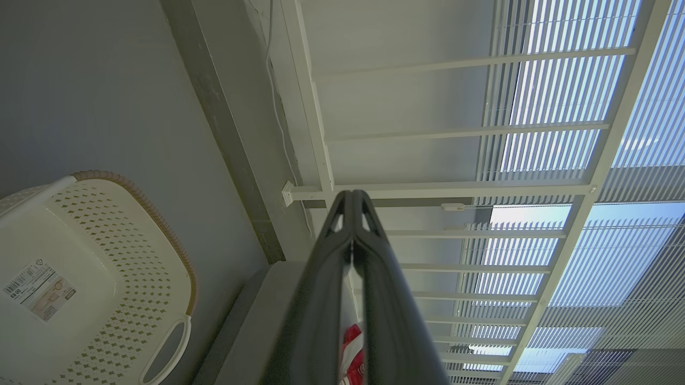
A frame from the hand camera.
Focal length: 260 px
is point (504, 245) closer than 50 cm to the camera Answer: no
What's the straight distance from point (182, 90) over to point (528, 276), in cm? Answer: 145.0
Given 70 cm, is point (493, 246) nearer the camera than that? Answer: no
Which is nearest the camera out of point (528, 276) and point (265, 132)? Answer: point (265, 132)
